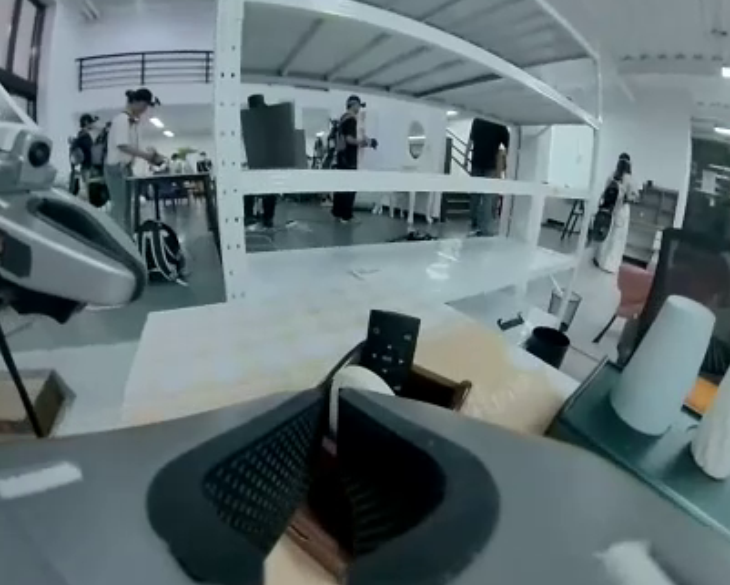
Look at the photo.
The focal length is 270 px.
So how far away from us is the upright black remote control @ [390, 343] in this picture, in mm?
235 mm

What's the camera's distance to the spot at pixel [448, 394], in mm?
223 mm

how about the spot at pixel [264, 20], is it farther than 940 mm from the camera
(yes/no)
no

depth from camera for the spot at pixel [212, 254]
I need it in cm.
219.5 cm

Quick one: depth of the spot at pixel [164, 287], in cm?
155.6 cm

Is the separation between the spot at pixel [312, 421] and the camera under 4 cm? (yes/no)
no

